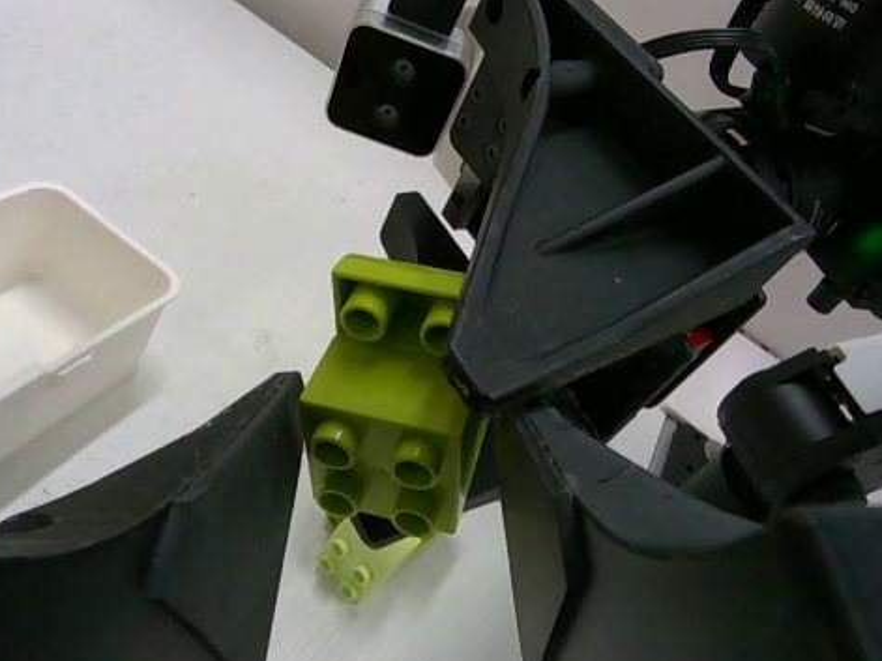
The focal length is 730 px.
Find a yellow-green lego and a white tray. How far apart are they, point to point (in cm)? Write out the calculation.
Yellow-green lego: at (392, 437), depth ≈ 13.6 cm
White tray: at (10, 308), depth ≈ 38.1 cm
Offset in the image plane ≈ 21.7 cm
Depth offset = 38.1 - 13.6 = 24.5 cm
Straight-line distance = √(offset in the image plane² + depth offset²) = √(21.7² + 24.5²) = 32.7 cm
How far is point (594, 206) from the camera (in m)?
0.152
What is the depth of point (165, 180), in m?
0.509
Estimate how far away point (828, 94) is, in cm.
20.8
